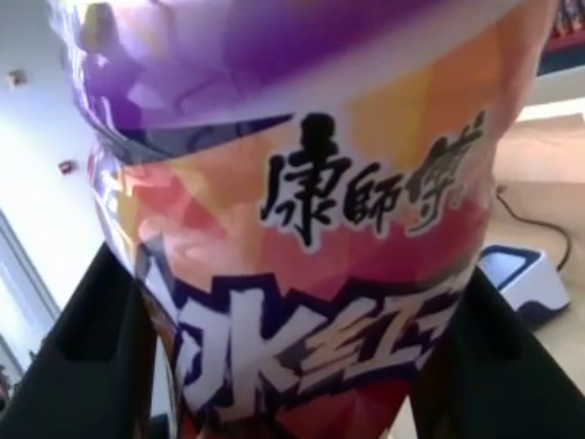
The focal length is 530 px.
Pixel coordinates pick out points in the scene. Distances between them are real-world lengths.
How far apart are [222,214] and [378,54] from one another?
0.03m

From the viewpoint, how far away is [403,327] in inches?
3.05

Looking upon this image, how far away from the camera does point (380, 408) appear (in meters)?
0.09

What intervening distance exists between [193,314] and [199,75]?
3.3 cm

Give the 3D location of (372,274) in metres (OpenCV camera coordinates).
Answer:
(0.010, 0.007, 0.070)

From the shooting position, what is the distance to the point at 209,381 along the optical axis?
7.8 centimetres

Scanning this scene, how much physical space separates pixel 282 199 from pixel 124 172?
0.02 meters

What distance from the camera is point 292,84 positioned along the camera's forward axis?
5.6 centimetres

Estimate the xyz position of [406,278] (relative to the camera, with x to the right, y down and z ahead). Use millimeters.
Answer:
(15, 8, 72)

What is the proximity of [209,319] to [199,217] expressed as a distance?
0.02 m

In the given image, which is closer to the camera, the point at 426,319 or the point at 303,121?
the point at 303,121

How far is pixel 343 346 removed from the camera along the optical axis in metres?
0.08

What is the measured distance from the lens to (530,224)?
82.7 cm

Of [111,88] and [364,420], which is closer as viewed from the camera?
[111,88]

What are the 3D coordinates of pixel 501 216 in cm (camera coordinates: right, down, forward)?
(33.5, -0.5, 89.8)

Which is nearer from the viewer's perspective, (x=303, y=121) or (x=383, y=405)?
(x=303, y=121)

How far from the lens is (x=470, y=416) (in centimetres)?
7.6

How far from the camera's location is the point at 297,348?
2.94 inches

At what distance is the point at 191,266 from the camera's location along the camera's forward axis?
0.07 m

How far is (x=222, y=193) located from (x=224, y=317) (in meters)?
0.02
